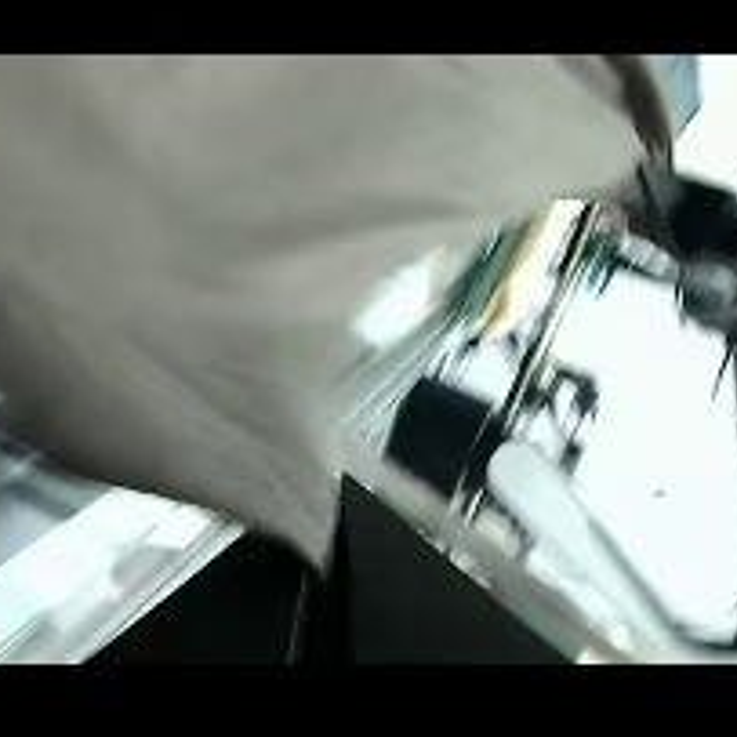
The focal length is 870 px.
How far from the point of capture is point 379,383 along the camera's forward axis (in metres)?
0.720

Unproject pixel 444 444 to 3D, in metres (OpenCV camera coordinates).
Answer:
(0.065, 0.065, 0.749)

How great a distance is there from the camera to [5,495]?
0.261m

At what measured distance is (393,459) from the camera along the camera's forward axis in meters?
0.767

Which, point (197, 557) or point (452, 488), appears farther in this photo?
point (452, 488)

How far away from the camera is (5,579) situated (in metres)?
0.279

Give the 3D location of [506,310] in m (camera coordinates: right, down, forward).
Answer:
(0.154, -0.065, 0.979)

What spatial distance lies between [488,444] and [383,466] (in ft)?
0.555

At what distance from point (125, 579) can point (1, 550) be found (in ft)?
0.346

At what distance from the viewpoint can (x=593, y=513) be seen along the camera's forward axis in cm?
75.1

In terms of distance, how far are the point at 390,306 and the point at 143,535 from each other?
365 millimetres

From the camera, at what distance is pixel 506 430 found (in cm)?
76.2

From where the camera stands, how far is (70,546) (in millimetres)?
311

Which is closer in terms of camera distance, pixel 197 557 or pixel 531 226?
pixel 197 557

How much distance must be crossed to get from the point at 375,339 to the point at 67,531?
409 millimetres

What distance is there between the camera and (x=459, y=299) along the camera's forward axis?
3.169 ft

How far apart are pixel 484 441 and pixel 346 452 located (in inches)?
7.00

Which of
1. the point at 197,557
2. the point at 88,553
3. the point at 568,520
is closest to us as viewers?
the point at 88,553

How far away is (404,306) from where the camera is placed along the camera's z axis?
73.7 cm

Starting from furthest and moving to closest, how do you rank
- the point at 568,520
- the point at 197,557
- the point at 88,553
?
the point at 568,520
the point at 197,557
the point at 88,553

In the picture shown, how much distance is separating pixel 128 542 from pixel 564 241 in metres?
0.746

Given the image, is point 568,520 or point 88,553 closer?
point 88,553

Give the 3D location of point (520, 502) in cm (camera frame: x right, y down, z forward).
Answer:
(12.9, 11.4, 74.3)
